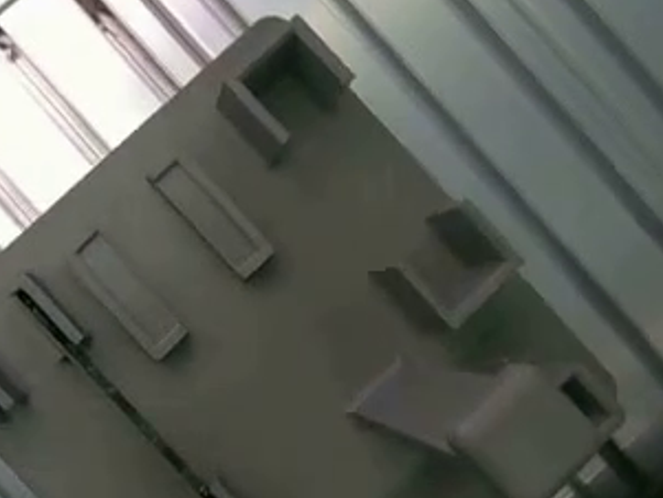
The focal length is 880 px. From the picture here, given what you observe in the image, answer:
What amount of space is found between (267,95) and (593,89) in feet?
0.47

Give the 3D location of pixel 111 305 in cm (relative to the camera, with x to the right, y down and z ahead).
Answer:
(-8.6, 2.2, 33.3)

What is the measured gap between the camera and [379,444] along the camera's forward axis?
360 mm

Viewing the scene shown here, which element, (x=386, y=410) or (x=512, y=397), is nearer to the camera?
(x=512, y=397)

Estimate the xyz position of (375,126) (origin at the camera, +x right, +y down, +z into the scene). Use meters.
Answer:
(0.017, -0.050, 0.371)

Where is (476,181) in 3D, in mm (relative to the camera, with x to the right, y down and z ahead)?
(60, -28, 386)

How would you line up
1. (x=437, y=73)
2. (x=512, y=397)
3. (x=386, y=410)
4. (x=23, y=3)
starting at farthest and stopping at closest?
(x=437, y=73) > (x=23, y=3) > (x=386, y=410) > (x=512, y=397)

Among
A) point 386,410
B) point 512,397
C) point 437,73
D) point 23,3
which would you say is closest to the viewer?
point 512,397

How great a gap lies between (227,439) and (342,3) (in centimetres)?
19.0

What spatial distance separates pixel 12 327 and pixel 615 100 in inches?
10.75

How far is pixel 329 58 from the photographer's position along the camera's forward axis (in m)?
0.33

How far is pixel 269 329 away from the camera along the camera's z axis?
0.35m

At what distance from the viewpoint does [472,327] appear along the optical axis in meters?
0.37

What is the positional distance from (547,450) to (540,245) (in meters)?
0.17

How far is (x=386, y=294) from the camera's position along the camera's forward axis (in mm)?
364

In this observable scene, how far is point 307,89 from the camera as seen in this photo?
1.196ft

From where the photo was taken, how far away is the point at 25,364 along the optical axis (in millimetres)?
334

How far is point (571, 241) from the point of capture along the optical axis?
1.285 feet

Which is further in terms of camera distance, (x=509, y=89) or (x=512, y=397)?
(x=509, y=89)

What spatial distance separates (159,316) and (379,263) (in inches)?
3.66

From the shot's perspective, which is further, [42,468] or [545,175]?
[545,175]

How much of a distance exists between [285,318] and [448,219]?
0.245 feet

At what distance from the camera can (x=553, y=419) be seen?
23.1cm
